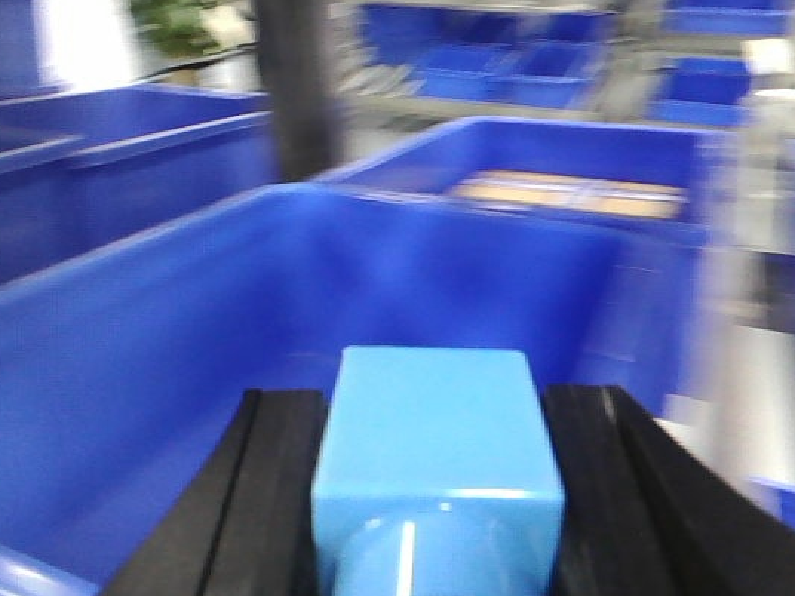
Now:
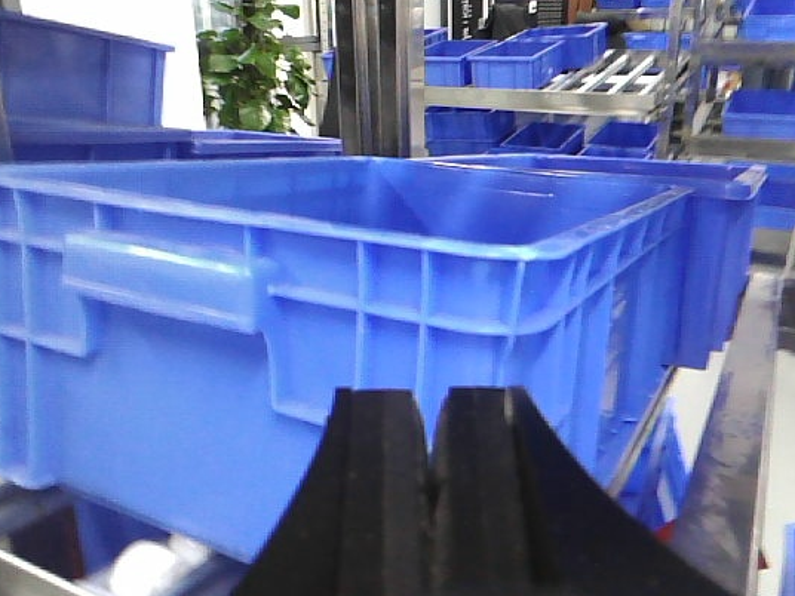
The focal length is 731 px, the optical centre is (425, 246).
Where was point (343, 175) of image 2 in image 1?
[257, 217]
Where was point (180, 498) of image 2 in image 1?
out of view
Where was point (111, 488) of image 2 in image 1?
out of view
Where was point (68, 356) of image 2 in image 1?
out of view
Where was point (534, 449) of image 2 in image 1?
on the gripper
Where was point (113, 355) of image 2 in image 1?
out of view
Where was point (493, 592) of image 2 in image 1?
on the gripper
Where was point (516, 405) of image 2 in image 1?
on the gripper
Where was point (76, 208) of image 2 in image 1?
out of view
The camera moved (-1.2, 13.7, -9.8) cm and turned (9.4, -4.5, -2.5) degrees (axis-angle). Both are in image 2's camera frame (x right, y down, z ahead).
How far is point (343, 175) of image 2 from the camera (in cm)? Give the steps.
Match in image 1: (257, 217)
Lens distortion: small
Corrected for the turn = (257, 217) rotated by (-9.4, 4.5, 2.5) degrees = (315, 331)
Parallax in y = 331 - 175 = 156 px
Pixels from centre = 331 - 246 = 85 px
Depth = (focal length * move down - pixels from centre * move ahead) / parallax = (731 * 13.7 - 85 * (-9.8)) / 156 = (10014.7 - (-833)) / 156 = 10847.7 / 156 = 69.5 cm
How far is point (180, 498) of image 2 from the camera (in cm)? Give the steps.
Match in image 1: out of view, so can't triangulate
Depth by eye ~ 33.8 cm
